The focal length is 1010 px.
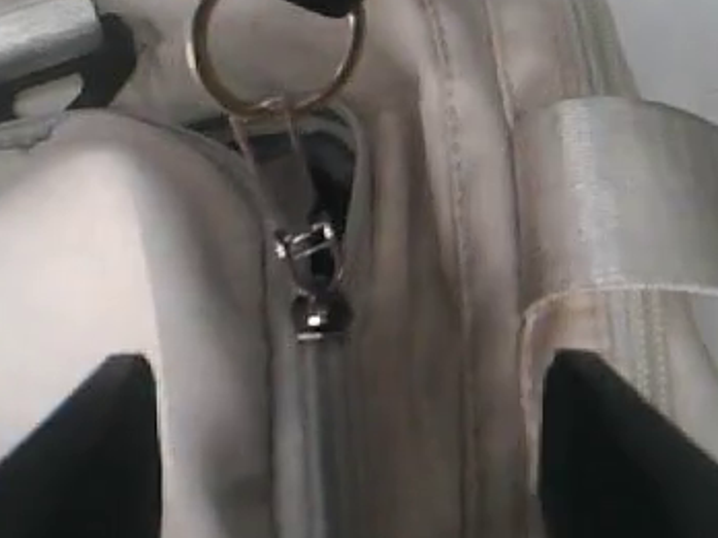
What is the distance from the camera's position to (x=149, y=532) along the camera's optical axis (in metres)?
0.115

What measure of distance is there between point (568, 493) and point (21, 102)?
0.577ft

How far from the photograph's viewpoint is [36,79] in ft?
0.789

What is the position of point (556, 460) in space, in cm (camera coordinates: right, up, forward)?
(2.1, -2.0, 11.4)

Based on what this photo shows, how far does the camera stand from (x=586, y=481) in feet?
0.338

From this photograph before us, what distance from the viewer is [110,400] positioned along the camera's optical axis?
0.103 metres

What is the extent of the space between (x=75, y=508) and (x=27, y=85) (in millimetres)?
174

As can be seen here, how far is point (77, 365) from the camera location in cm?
19.9

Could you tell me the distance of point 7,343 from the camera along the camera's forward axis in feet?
0.671

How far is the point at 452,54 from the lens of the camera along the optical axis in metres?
0.187

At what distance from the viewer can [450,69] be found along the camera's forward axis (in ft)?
0.611

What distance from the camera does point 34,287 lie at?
0.197 metres

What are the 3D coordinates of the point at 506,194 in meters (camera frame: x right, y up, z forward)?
(0.026, 0.013, 0.181)

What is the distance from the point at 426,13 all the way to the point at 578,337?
0.217ft

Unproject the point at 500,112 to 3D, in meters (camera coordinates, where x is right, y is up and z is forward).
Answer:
(0.026, 0.029, 0.185)
